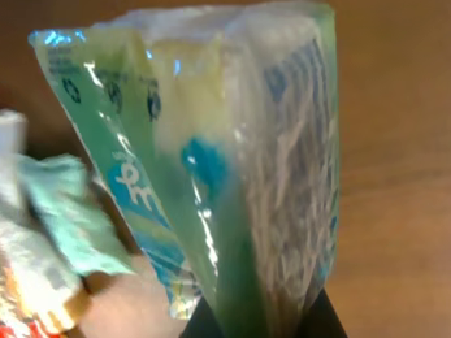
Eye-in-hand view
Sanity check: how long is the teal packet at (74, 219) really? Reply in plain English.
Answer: The estimate for the length of the teal packet at (74, 219) is 105 millimeters.
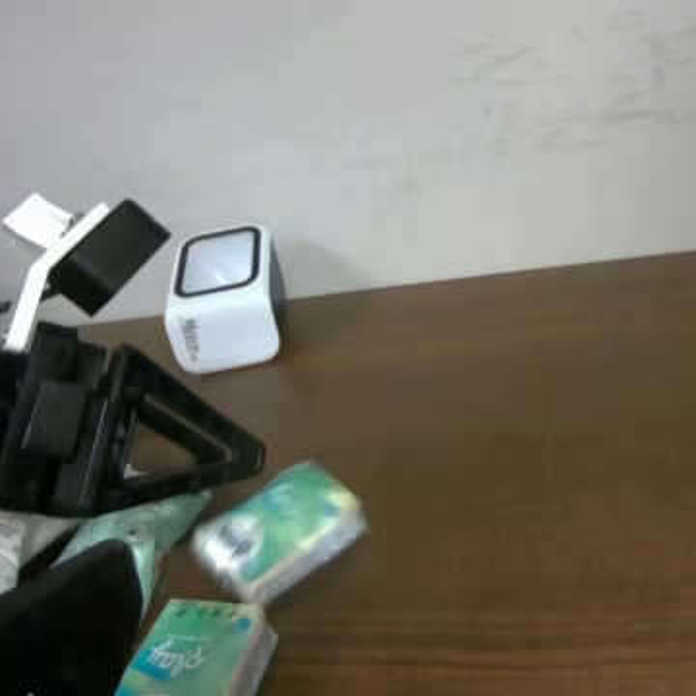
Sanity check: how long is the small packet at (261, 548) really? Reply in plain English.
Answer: The estimate for the length of the small packet at (261, 548) is 73 millimeters.
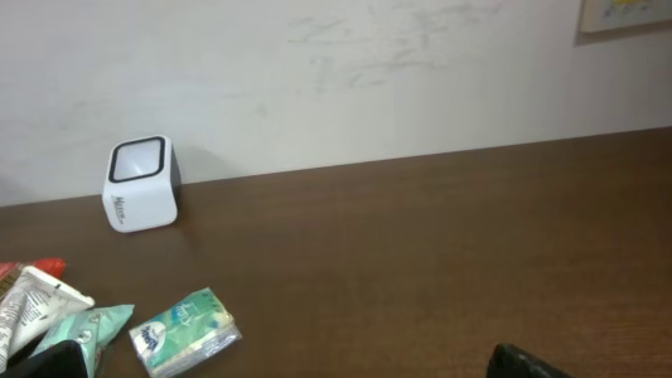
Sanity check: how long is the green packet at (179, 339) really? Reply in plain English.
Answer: The estimate for the length of the green packet at (179, 339) is 71 millimeters.
